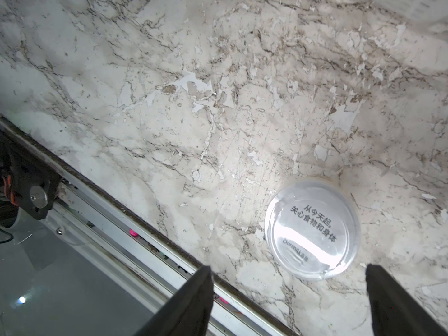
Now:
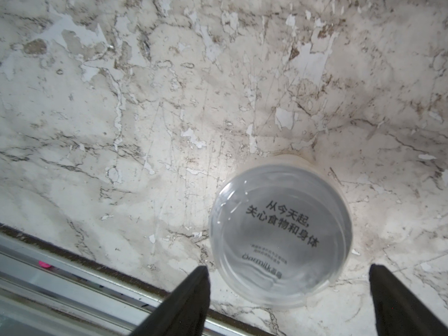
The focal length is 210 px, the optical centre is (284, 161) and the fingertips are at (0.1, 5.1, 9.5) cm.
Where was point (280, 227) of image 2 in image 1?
[311, 225]
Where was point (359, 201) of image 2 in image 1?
[372, 223]
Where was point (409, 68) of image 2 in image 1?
[416, 129]
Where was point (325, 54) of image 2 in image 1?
[354, 113]
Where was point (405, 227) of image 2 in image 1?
[409, 252]
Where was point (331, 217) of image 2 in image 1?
[347, 225]
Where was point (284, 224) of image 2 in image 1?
[314, 223]
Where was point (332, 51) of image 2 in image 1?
[359, 111]
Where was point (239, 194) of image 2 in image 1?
[287, 197]
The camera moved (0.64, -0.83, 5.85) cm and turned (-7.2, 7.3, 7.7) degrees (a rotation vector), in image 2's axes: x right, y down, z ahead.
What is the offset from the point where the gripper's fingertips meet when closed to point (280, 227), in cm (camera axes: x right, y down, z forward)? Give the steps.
Same point in image 1: (311, 225)
Lens distortion: small
Corrected for the turn = (311, 225) rotated by (7.2, -7.3, -7.7) degrees = (290, 194)
Shift in y = 194 - 227 = -33 px
Pixels from centre = 194 - 161 = 33 px
Depth = (focal length × move down - pixels from centre × move ahead) / shift = (210 × (-0.83) - 33 × 5.85) / (-33) = (-174.3 - 193.05) / (-33) = -367.35 / (-33) = 11.1 cm
Right of the camera ≈ -0.2 cm
Down from the camera ≈ 3.3 cm
From the fingertips = (right, down, depth) - fingertips = (-0.2, 3.3, 11.1) - (0.1, 5.1, 9.5) = (-0.3, -1.8, 1.6) cm
Between the fingers? no
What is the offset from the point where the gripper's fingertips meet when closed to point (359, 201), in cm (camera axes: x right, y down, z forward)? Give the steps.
Same point in image 1: (372, 223)
Lens distortion: small, but non-square pixels can throw off triangulation
Depth by eye ≈ 15.8 cm
Right of the camera ≈ 5.7 cm
Down from the camera ≈ 2.8 cm
From the fingertips = (right, down, depth) - fingertips = (5.7, 2.8, 15.8) - (0.1, 5.1, 9.5) = (5.6, -2.3, 6.3) cm
Between the fingers? no
